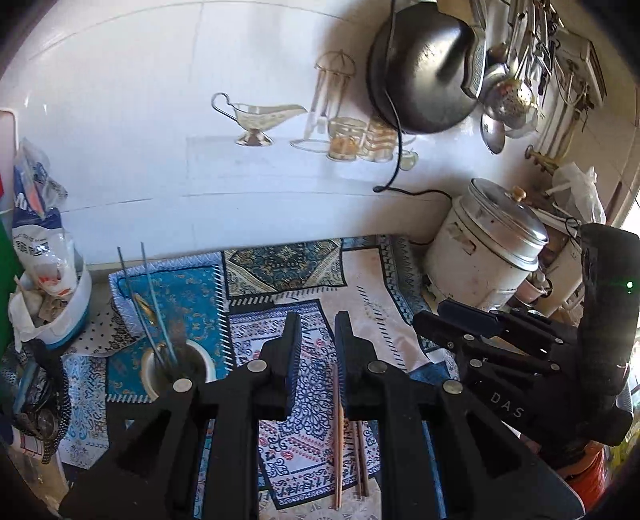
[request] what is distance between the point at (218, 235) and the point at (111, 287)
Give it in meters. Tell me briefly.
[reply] A string stretched from the point at (218, 235) to the point at (111, 287) would measure 0.226 meters.
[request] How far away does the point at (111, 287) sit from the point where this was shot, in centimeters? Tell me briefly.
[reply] Along the camera's viewing axis, the point at (111, 287) is 30.8 centimeters out.
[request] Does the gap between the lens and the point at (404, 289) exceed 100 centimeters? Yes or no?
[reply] No.
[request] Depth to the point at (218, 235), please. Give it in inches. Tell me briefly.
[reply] From the viewpoint of this photo, the point at (218, 235) is 16.1 inches away.
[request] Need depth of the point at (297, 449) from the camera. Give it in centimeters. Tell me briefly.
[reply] Looking through the camera, the point at (297, 449) is about 26.1 centimeters away.
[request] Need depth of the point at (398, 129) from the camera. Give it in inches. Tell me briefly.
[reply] The range from the camera to the point at (398, 129) is 12.1 inches.
